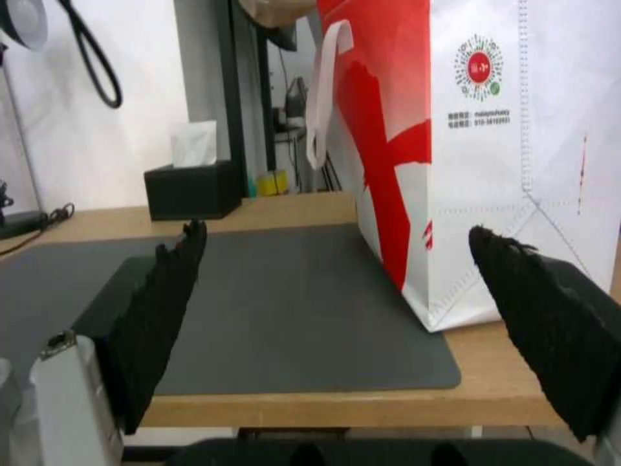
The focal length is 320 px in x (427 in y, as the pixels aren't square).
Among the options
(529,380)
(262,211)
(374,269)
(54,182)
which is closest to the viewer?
(529,380)

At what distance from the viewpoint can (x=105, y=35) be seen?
0.87 meters

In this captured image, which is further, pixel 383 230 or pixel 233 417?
pixel 383 230

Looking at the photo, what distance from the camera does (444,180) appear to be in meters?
0.30

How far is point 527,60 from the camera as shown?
0.948ft

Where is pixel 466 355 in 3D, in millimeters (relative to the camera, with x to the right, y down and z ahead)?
(154, 89, 312)

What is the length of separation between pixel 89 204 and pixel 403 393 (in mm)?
1066

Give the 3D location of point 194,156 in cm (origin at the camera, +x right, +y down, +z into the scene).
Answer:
(-30.2, -15.4, 81.1)

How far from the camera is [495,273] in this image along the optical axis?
0.351 ft

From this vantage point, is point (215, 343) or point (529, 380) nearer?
point (529, 380)

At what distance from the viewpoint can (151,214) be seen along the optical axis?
2.600 ft

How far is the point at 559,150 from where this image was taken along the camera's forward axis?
29.8cm

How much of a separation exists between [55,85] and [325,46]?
967mm

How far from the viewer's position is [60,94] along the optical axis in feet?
3.01

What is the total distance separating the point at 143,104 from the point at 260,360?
810 mm

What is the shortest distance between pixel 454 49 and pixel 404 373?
9.11 inches

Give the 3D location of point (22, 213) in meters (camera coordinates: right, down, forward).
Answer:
(-0.788, -0.046, 0.856)

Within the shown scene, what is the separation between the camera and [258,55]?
4.598 ft

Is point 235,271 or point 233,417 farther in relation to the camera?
point 235,271

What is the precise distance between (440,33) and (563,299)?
0.26 metres

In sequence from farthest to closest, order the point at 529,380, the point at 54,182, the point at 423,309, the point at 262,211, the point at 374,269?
the point at 54,182
the point at 262,211
the point at 374,269
the point at 423,309
the point at 529,380

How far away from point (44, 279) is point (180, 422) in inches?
15.91

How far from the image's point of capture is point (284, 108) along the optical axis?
8.426ft
